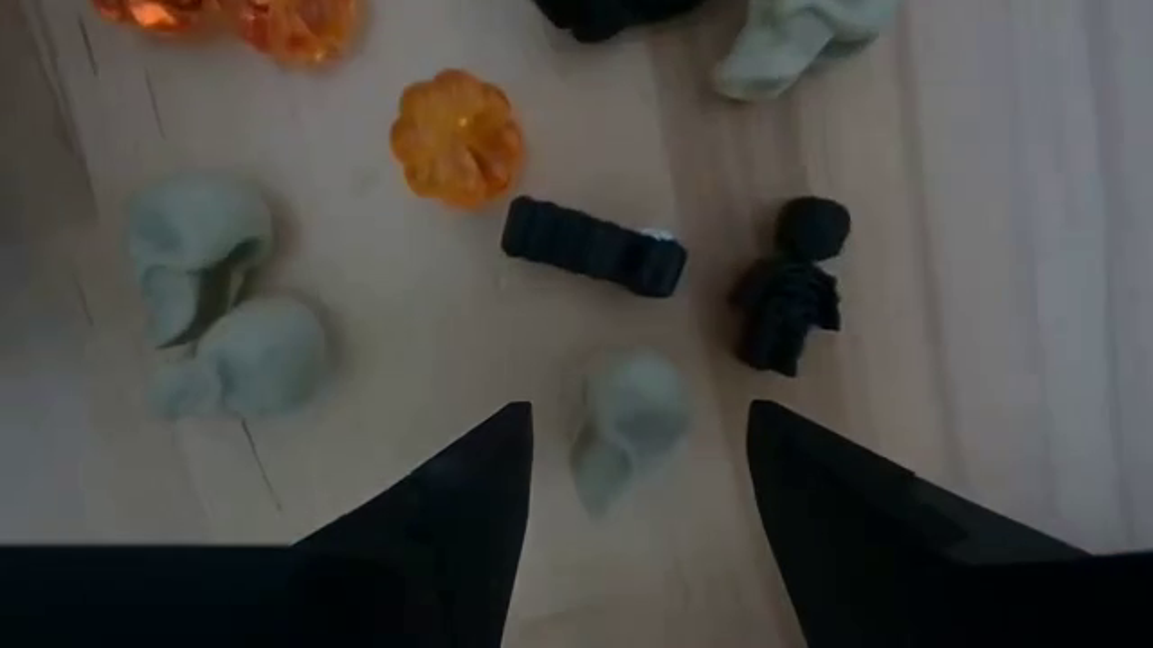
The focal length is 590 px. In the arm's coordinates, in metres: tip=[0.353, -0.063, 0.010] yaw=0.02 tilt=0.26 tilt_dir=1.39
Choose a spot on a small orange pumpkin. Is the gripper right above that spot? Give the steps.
Small orange pumpkin: pixel (458, 141)
Spot straight below the gripper: (631, 410)
Offset right in the picture: about -0.033 m
Offset up in the picture: about 0.052 m
Picture right, in the arm's axes = (cos(yaw), sin(yaw)) = (cos(0.02), sin(0.02)) = (1.000, 0.020)
Picture up, in the arm's axes = (-sin(yaw), cos(yaw)) = (-0.020, 1.000)
Move = offset right * picture right + offset up * picture up = -0.033 * (1.000, 0.020) + 0.052 * (-0.020, 1.000) = (-0.034, 0.051) m
Target = tip + move = (0.353, -0.063) + (-0.034, 0.051) = (0.319, -0.012) m
Distance to move = sqrt((-0.034)^2 + 0.051^2) = 0.061 m
Lined up (within 0.02 m)? 0.061 >= 0.02, so no
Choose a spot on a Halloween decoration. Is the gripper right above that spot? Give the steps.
Halloween decoration: pixel (553, 234)
Spot straight below the gripper: (631, 410)
Offset right in the picture: about -0.016 m
Offset up in the picture: about 0.035 m
Picture right, in the arm's axes = (cos(yaw), sin(yaw)) = (cos(0.02), sin(0.02)) = (1.000, 0.020)
Picture up, in the arm's axes = (-sin(yaw), cos(yaw)) = (-0.020, 1.000)
Move = offset right * picture right + offset up * picture up = -0.016 * (1.000, 0.020) + 0.035 * (-0.020, 1.000) = (-0.017, 0.035) m
Target = tip + move = (0.353, -0.063) + (-0.017, 0.035) = (0.336, -0.028) m
Distance to move = sqrt((-0.017)^2 + 0.035^2) = 0.039 m
Lined up (within 0.02 m)? 0.039 >= 0.02, so no
